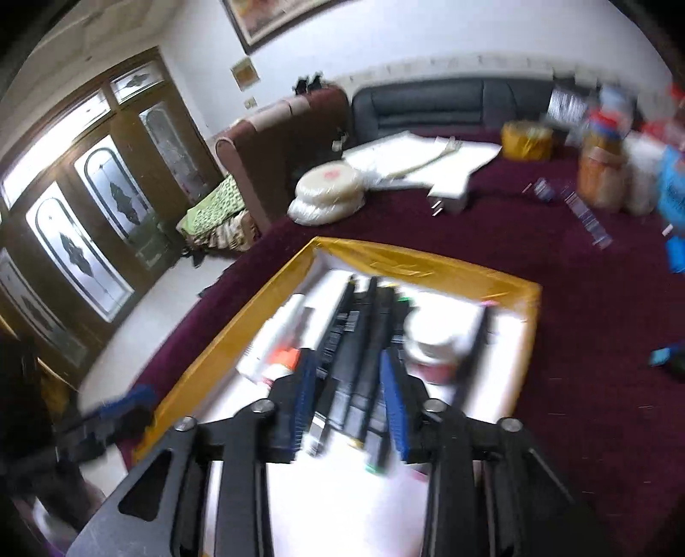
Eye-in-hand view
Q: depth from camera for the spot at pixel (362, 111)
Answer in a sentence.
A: The spot at pixel (362, 111) sits 1.33 metres from the camera.
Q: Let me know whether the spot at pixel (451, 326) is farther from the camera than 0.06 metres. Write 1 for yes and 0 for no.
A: 1
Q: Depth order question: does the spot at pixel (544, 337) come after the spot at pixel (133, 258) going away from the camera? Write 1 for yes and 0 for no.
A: 0
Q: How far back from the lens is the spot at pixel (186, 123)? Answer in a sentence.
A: The spot at pixel (186, 123) lies at roughly 2.16 metres from the camera.
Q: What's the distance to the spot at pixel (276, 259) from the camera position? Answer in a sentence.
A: The z-distance from the camera to the spot at pixel (276, 259) is 0.36 metres.
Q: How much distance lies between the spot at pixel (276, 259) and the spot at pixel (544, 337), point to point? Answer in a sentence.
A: The distance separating the spot at pixel (276, 259) and the spot at pixel (544, 337) is roughly 0.33 metres.
